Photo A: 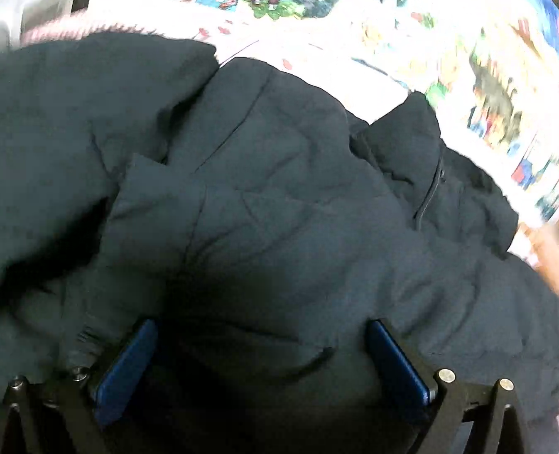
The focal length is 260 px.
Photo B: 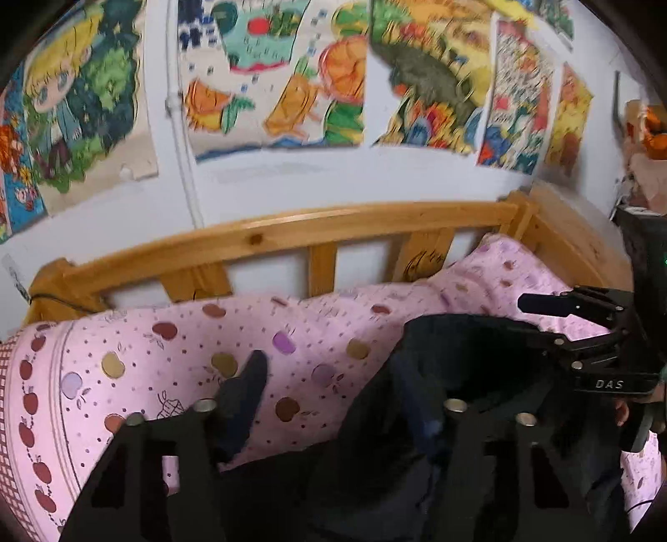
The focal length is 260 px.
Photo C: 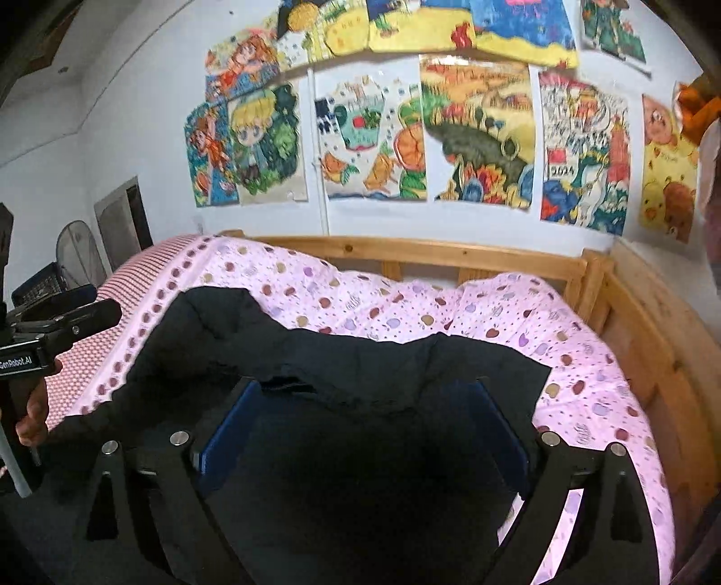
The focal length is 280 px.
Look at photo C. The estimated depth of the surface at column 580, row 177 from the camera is 44 centimetres.
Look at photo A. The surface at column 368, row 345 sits 10 centimetres from the camera.
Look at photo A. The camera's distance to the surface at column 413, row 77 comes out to 48 centimetres.
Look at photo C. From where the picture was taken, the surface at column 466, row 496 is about 16 centimetres away.
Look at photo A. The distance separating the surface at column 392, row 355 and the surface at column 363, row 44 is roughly 65 centimetres.
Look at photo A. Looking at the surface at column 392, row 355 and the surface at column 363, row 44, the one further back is the surface at column 363, row 44.
